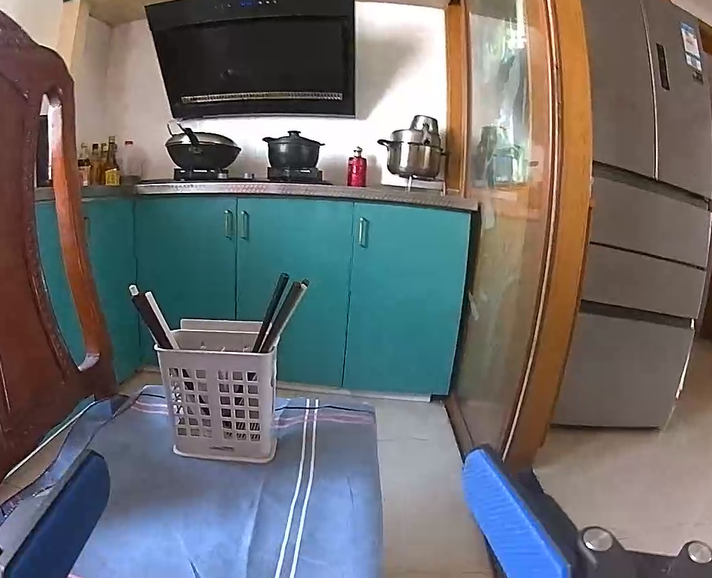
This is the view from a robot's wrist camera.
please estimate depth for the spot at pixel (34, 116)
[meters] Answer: ~0.424 meters
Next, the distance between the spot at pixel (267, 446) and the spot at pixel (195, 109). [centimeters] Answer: ~184.0 centimeters
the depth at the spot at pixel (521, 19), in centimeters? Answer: ~100.1 centimeters
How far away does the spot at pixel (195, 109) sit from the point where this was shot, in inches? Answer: ~72.6 inches
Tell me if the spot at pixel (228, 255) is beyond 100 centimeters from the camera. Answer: Yes
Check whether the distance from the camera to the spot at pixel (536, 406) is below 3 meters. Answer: Yes
